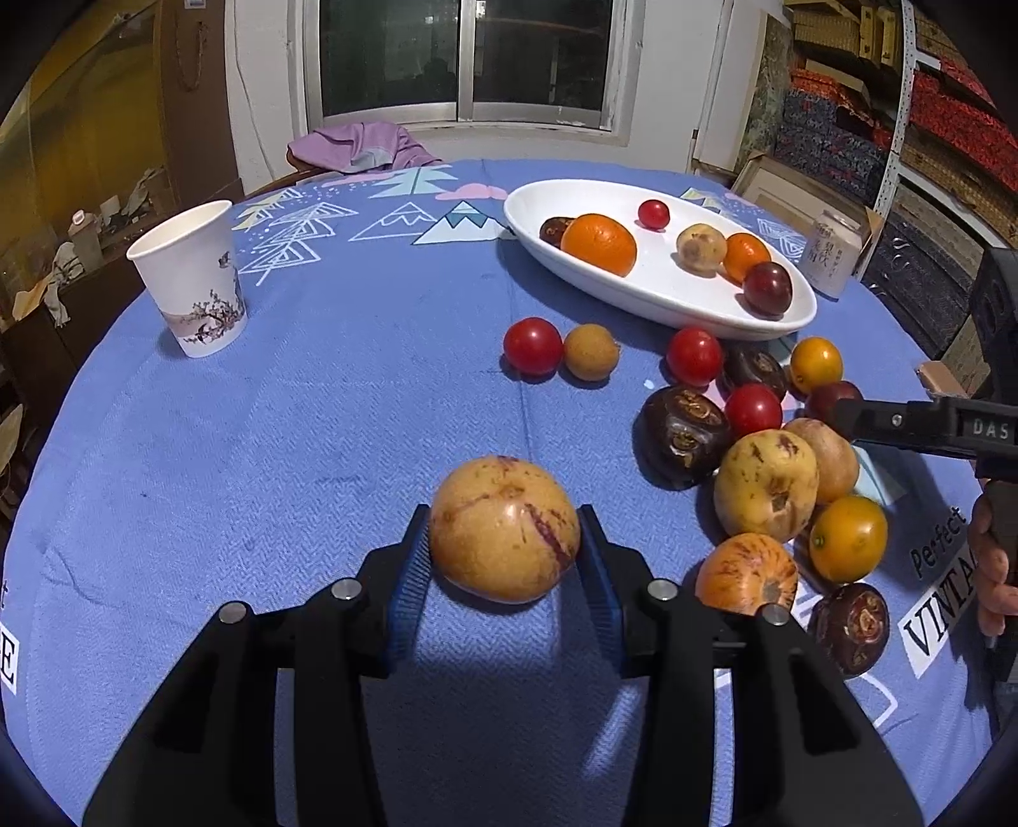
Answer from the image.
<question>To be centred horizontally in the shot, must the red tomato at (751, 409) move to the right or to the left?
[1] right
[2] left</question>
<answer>[2]</answer>
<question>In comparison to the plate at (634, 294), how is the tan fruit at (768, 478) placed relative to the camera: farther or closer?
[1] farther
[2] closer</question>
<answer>[2]</answer>
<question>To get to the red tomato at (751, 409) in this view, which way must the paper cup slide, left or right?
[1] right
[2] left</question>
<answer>[1]</answer>
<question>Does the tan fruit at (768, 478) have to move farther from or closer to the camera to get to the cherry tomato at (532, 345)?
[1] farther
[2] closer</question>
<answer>[1]</answer>
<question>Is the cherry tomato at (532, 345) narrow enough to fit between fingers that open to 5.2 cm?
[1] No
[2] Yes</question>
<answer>[2]</answer>
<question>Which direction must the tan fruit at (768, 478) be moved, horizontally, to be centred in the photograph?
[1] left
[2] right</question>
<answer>[1]</answer>
